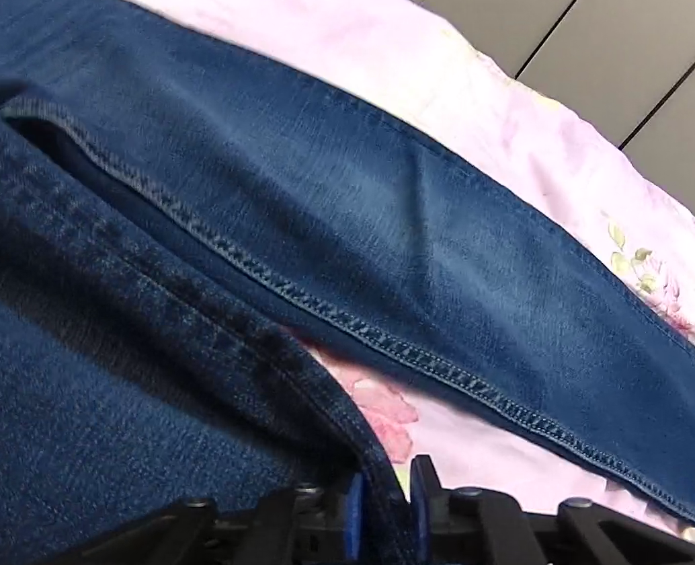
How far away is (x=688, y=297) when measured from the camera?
1.363 feet

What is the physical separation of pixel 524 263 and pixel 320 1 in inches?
14.29

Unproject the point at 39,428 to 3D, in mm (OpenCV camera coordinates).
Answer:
(-90, 38, 122)

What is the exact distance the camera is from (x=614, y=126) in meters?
1.435

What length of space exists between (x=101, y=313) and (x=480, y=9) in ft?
5.382

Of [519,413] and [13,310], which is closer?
[13,310]

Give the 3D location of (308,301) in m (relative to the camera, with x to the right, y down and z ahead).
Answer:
(-0.017, 0.008, 0.226)

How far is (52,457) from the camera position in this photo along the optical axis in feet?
0.395

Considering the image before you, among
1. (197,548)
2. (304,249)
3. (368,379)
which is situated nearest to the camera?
(197,548)

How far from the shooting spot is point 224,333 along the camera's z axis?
14.8cm

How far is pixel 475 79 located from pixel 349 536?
518 millimetres

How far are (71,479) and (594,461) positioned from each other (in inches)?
9.74

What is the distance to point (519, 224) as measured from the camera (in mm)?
348

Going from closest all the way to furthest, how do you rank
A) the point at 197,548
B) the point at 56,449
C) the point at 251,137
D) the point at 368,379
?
the point at 197,548 < the point at 56,449 < the point at 368,379 < the point at 251,137

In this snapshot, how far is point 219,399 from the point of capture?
149mm

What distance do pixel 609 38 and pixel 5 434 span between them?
168.7 cm

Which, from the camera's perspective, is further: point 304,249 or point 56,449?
point 304,249

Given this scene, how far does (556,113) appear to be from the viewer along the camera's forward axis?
21.89 inches

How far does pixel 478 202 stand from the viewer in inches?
13.47

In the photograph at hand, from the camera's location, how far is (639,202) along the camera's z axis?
1.584ft

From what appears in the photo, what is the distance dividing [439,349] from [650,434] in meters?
0.170

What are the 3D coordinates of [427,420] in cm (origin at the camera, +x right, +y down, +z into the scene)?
(3.5, 6.0, 21.4)

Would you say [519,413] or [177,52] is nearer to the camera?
[519,413]
